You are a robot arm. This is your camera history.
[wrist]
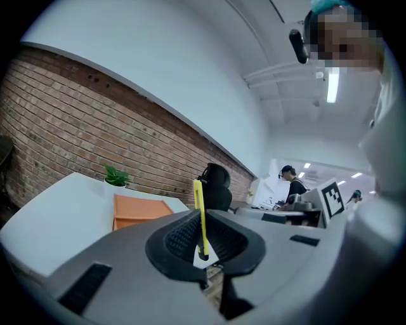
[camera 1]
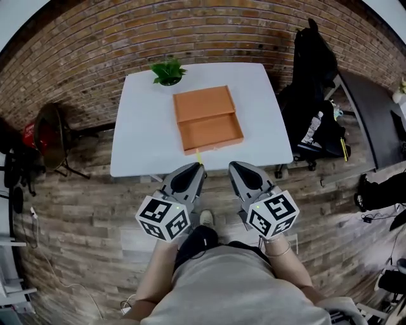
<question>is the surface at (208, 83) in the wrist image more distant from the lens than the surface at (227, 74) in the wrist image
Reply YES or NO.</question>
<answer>NO</answer>
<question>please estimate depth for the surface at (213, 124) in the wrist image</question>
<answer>39.5 inches</answer>
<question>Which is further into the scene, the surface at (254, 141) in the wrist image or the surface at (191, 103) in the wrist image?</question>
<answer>The surface at (254, 141) in the wrist image</answer>
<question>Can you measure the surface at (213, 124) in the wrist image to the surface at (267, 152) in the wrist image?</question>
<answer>85.2 inches</answer>
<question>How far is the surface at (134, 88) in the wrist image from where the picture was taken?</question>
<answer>20.6 inches</answer>
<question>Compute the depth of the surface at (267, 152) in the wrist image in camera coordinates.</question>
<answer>93.5 inches</answer>
